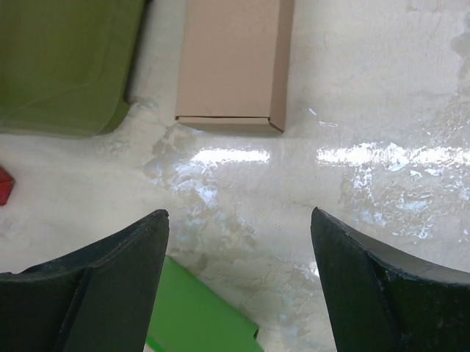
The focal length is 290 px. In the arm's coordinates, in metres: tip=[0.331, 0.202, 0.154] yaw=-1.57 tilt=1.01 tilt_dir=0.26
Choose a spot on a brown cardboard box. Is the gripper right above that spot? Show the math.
Brown cardboard box: at (232, 89)
Spot straight below the gripper: (295, 209)
Offset right in the picture ≈ -0.040 m
Offset up in the picture ≈ 0.103 m
Picture right, in the arm's axes = (cos(yaw), sin(yaw)) = (cos(-1.57), sin(-1.57)) = (0.001, -1.000)
Picture up, in the arm's axes = (-sin(yaw), cos(yaw)) = (1.000, 0.001)
Move = offset right × picture right + offset up × picture up = -0.040 × (0.001, -1.000) + 0.103 × (1.000, 0.001) = (0.103, 0.040) m
Goal = tip + move = (0.331, 0.202) + (0.103, 0.040) = (0.434, 0.242) m
Length of the move = √(0.103² + 0.040²) = 0.110 m
Lined up (within 0.02 m)? 0.110 ≥ 0.02, so no
